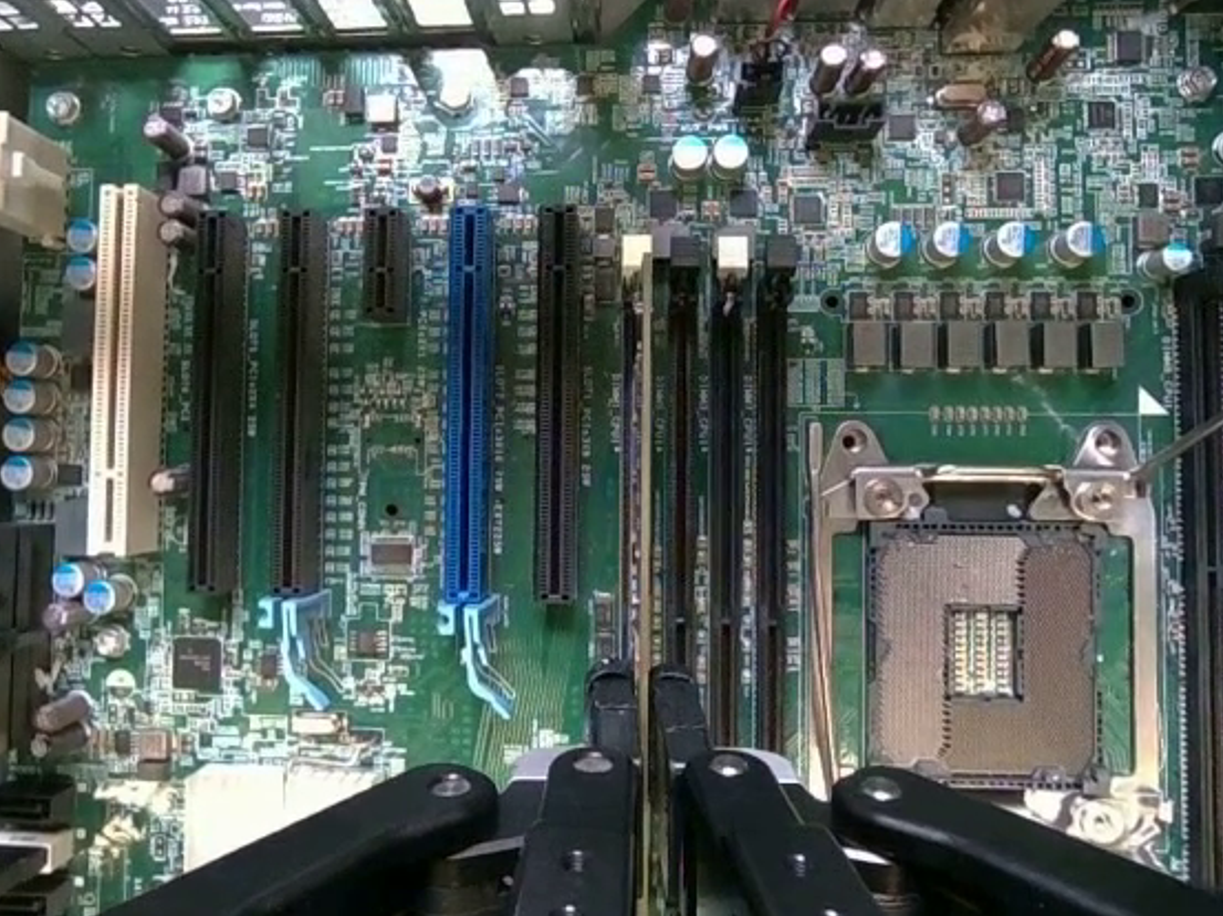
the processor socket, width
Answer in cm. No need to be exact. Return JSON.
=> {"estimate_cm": 5}
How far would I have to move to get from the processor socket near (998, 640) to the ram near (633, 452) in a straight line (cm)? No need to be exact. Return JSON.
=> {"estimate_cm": 9}
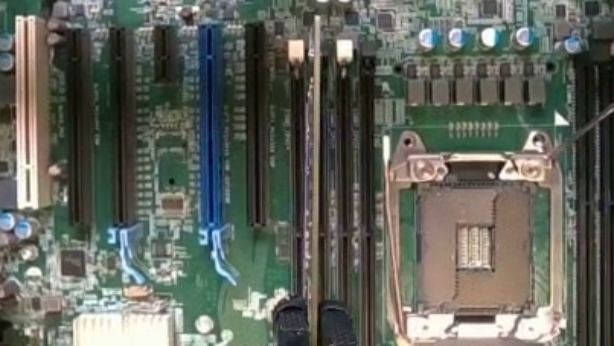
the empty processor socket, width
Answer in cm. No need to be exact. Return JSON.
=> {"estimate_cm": 5}
